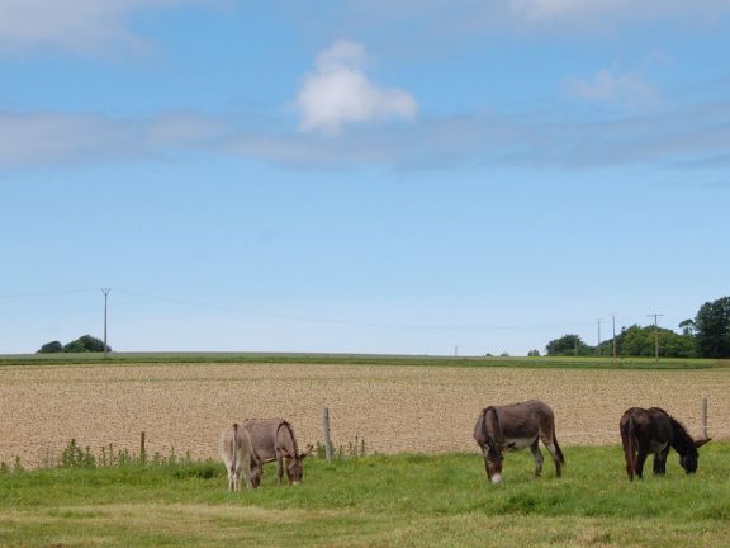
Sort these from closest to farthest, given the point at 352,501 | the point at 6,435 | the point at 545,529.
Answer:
the point at 545,529, the point at 352,501, the point at 6,435

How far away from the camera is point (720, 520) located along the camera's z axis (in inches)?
709

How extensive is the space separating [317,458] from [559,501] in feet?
55.8

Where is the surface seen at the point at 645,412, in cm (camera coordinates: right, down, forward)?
(556, 275, 2394)

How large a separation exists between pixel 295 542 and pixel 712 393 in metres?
65.6

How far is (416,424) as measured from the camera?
183 ft

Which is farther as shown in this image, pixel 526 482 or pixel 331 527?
pixel 526 482

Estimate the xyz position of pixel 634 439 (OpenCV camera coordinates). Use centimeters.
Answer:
(525, 322, 2357)

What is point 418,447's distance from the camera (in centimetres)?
4335

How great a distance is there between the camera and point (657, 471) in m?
24.8

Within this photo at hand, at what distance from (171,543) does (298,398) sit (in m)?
54.1

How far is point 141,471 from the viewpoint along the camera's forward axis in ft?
106

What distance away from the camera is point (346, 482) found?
2712cm

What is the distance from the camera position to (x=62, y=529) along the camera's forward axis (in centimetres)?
2133

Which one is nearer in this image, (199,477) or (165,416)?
(199,477)

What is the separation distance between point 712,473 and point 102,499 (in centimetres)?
1342

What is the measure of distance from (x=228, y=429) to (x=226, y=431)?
142mm

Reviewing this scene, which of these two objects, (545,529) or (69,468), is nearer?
(545,529)

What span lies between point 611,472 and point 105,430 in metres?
33.6

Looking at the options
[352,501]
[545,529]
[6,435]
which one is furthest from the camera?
[6,435]

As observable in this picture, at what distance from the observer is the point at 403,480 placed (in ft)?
87.7

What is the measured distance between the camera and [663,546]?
16189 millimetres

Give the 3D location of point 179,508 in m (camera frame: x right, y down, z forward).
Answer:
(-3.76, 4.74, 24.56)
